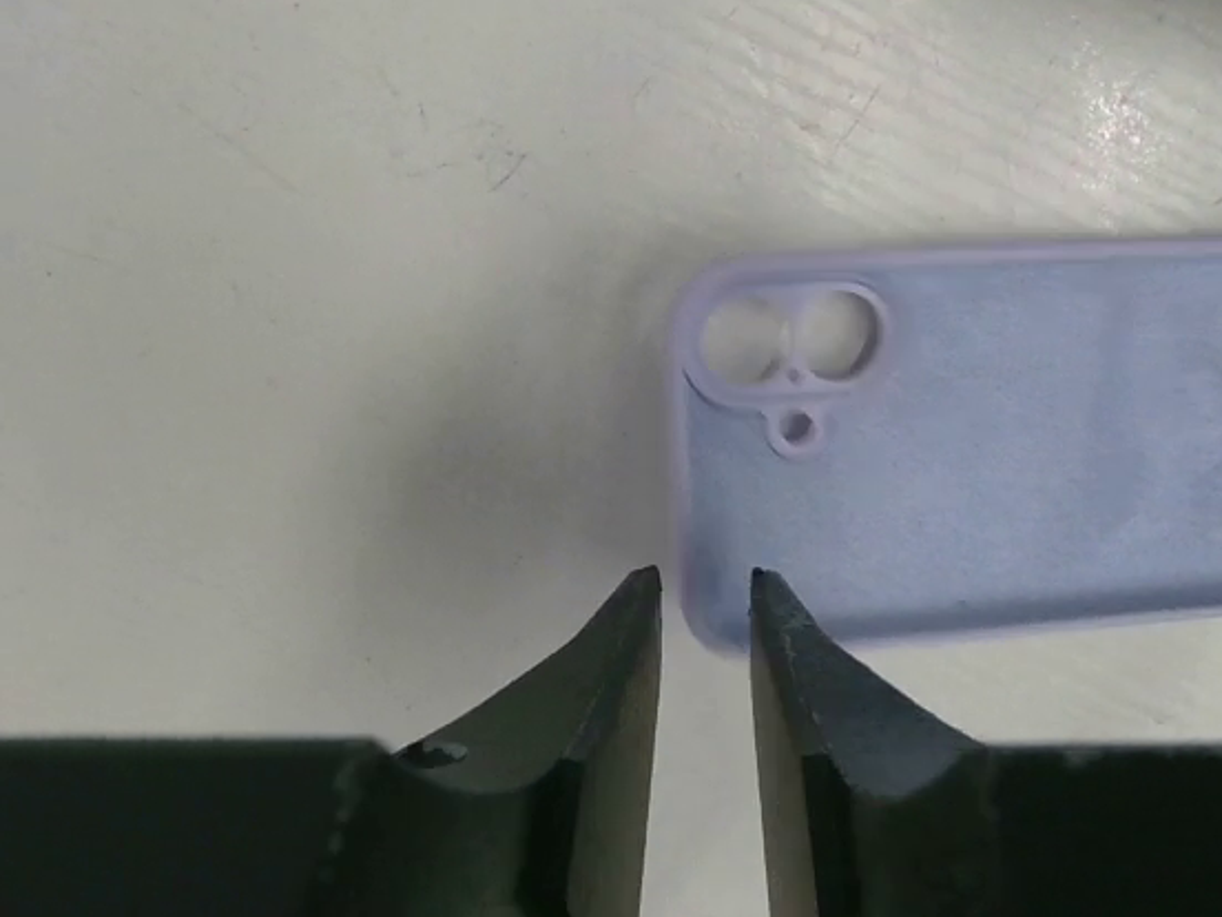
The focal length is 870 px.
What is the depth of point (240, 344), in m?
0.170
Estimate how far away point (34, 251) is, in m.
0.164
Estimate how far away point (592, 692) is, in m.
0.099
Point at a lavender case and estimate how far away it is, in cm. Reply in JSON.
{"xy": [1010, 433], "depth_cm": 17.8}
